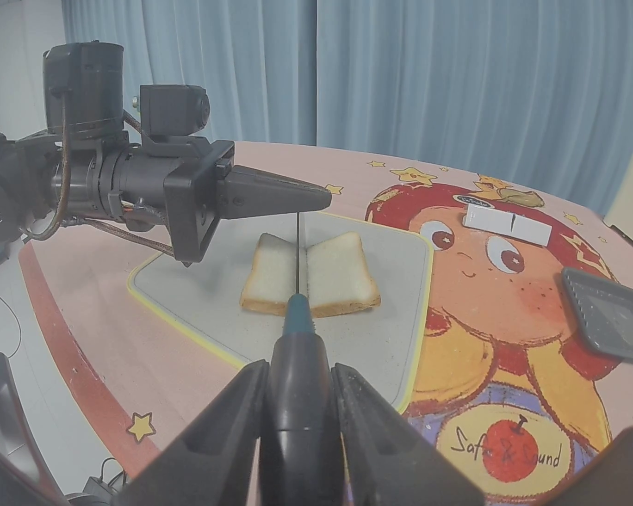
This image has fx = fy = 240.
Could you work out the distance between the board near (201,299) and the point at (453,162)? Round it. ~101cm
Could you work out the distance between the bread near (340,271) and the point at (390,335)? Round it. ~6cm
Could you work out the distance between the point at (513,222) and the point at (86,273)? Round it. ~50cm
